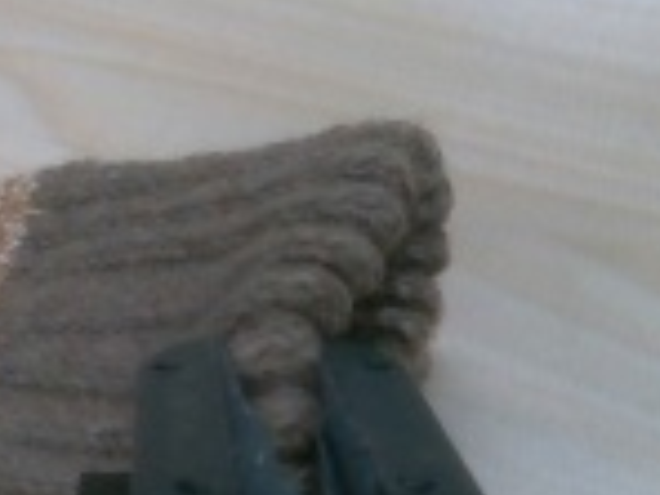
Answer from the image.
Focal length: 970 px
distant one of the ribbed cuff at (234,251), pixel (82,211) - Pixel (82,211)
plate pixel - No plate in this image
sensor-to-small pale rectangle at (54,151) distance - Not in this picture
